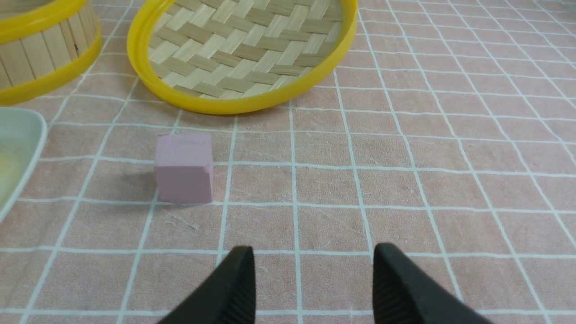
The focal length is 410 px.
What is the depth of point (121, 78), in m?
0.393
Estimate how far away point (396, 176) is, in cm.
31.6
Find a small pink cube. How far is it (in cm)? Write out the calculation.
Pixel: (184, 167)
Edge pixels: (183, 133), (183, 203)
Span in the image = 203 − 133 = 70 px
True span ≈ 4.8 cm
Distance from the camera = focal length × true span / span in the image = 410 × 4.8 / 70 = 28.1 cm
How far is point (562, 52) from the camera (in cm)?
49.1
